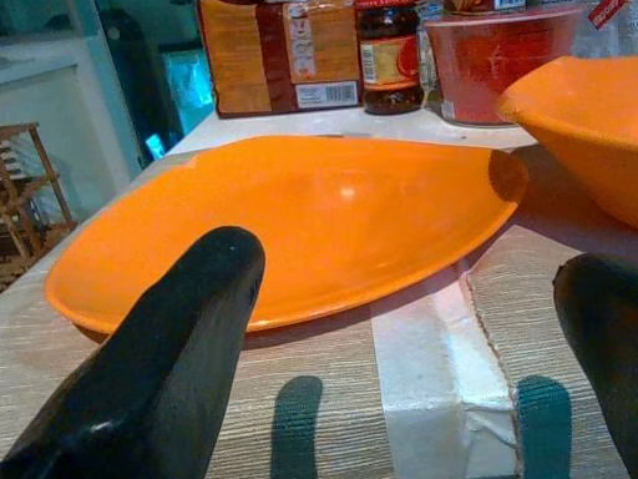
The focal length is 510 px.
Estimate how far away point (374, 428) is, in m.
0.15
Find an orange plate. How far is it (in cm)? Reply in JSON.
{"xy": [357, 218], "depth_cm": 27.2}
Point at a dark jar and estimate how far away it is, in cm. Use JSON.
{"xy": [386, 15], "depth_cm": 47.2}
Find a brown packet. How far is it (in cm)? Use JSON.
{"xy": [278, 56], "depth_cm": 52.9}
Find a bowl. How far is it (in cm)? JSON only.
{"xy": [484, 53], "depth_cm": 39.6}
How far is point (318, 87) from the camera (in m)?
0.54
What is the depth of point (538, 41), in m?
0.39
